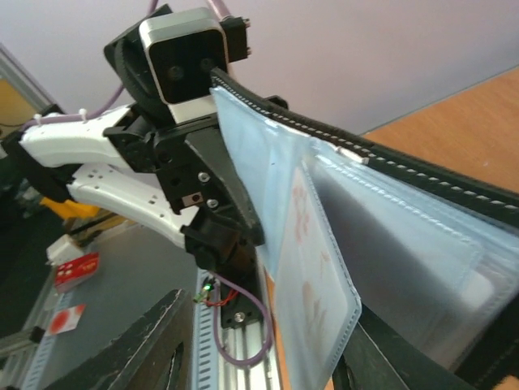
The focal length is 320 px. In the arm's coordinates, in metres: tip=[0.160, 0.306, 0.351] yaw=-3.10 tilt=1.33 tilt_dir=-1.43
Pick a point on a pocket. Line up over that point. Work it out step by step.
Pocket: pixel (280, 183)
Where the gripper would land: below the image
Offset right in the image: about 0.011 m
Offset up in the image: about 0.046 m
Image right, in the arm's axes = (cos(yaw), sin(yaw)) = (cos(-3.10), sin(-3.10)) = (-0.999, -0.042)
Image up, in the arm's axes = (-sin(yaw), cos(yaw)) = (0.042, -0.999)
Move = offset right * image right + offset up * image up = 0.011 * (-0.999, -0.042) + 0.046 * (0.042, -0.999) = (-0.009, -0.046) m
Goal = tip + move = (0.160, 0.306) + (-0.009, -0.046) = (0.151, 0.260) m
Distance to move = sqrt((-0.009)^2 + (-0.046)^2) = 0.047 m
Lined up already (within 0.02 m)? 0.047 >= 0.02, so no
